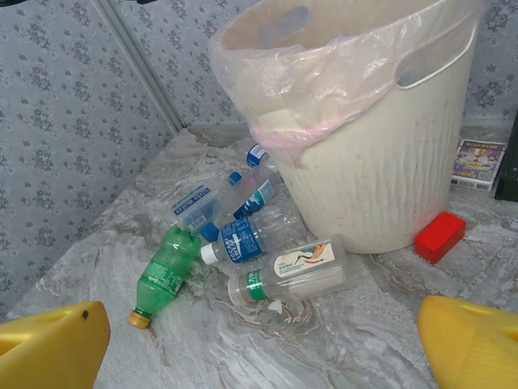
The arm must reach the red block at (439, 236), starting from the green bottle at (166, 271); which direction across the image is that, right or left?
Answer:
right
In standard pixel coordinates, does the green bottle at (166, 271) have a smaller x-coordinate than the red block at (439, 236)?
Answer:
yes
